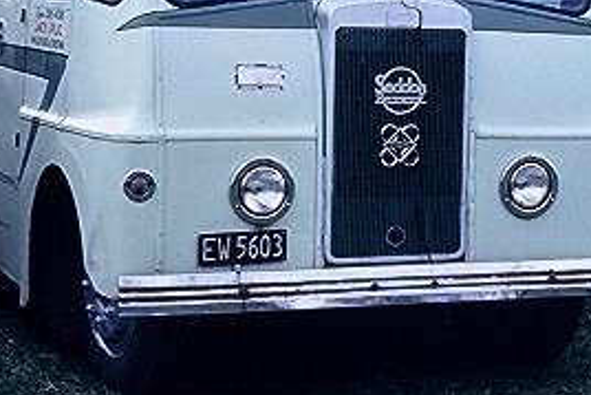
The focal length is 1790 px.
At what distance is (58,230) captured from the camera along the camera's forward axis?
8581mm

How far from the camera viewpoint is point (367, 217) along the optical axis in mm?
7698

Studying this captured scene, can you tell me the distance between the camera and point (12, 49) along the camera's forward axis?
8994 mm

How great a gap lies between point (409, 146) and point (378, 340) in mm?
1831

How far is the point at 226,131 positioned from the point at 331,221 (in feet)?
2.03

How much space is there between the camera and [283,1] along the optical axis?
25.0 feet

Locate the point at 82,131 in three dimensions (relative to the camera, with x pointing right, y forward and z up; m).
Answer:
(-0.91, 7.67, 0.28)

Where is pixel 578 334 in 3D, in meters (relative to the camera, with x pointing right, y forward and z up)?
(1.50, 9.48, -0.72)

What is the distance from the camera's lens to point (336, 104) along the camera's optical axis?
759cm

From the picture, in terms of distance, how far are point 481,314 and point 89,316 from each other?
78.6 inches

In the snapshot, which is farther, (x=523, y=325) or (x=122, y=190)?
(x=523, y=325)

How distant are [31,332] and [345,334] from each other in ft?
5.39

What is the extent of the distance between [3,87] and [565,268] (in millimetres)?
3123

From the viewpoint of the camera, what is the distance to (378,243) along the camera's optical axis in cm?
771

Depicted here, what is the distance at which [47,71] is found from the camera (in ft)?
27.4

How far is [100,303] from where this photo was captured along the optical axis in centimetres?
776

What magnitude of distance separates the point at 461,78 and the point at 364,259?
0.89m

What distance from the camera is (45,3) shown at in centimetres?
844

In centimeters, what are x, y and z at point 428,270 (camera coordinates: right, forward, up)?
(57, 769, -31)
